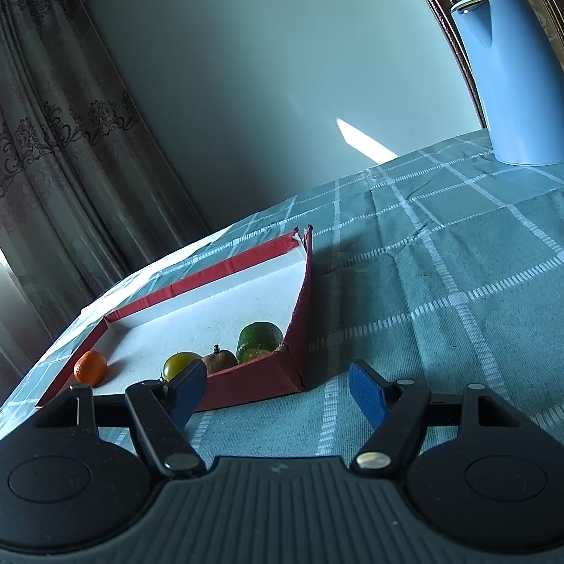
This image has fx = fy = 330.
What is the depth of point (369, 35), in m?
0.76
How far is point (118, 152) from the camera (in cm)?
115.7
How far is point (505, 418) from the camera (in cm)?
6.7
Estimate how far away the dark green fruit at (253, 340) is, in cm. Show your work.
Physical size ≈ 3.1 cm
Opposite edges: (236, 347), (280, 331)
Apparent size = √((280 - 236)² + (347 - 331)²) = 47 px
Distance from the camera = focal length · physical size / apparent size = 330 · 3.1 / 47 = 21.8 cm
